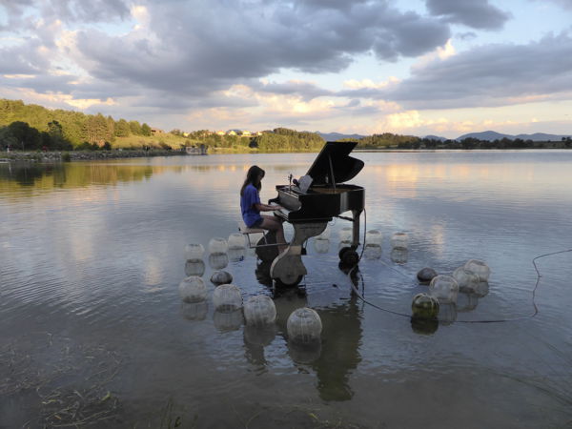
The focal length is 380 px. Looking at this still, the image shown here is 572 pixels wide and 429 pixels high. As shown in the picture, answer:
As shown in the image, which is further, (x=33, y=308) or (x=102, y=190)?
(x=102, y=190)

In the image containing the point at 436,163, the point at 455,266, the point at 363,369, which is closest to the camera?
the point at 363,369

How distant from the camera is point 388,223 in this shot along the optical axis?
43.1ft

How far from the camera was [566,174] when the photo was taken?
32000 millimetres

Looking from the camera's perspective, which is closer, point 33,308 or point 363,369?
point 363,369

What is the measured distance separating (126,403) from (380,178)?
96.7ft

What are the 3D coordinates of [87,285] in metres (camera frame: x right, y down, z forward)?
(-3.83, 1.37, 7.29)

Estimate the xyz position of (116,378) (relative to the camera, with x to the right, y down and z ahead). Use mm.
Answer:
(-1942, 1888, 4340)

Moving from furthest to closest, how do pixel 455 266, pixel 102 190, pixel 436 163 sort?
1. pixel 436 163
2. pixel 102 190
3. pixel 455 266

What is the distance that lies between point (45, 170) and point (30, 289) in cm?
4194

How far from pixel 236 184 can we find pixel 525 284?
2234 cm

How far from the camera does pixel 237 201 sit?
18422 millimetres

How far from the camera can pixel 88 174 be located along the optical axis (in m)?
35.7

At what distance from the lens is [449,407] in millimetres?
3904

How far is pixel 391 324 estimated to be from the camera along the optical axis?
572cm

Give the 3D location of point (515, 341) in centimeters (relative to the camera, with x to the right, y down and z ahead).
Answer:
(314, 174, 517)

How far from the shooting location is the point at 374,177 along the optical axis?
32188mm

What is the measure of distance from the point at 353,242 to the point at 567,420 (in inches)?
214

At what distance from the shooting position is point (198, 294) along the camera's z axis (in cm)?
646

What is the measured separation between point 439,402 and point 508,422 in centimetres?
63

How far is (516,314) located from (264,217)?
4902 millimetres

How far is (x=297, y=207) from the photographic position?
7.21 m

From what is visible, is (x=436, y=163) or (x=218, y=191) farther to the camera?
(x=436, y=163)
